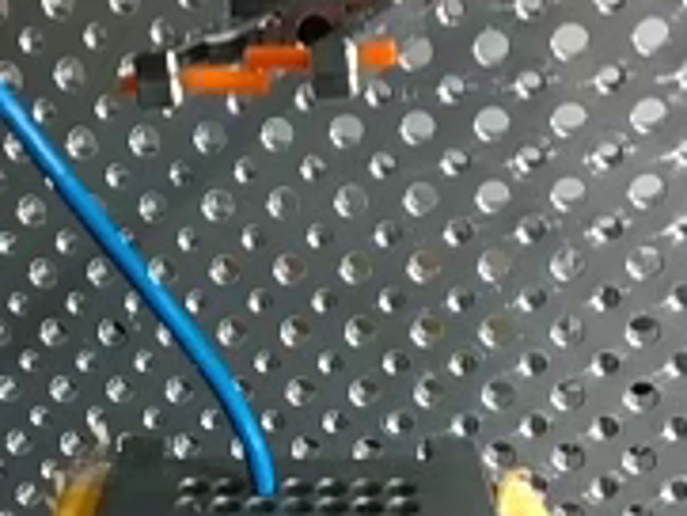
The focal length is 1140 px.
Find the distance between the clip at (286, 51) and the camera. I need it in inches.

roughly 6.1 in

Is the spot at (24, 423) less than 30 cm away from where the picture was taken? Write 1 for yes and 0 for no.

0

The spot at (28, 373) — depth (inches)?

roughly 14.5 in

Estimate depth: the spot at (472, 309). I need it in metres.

roughly 0.333 m

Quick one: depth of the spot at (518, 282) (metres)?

roughly 0.328 m

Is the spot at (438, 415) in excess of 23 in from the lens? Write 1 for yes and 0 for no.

0

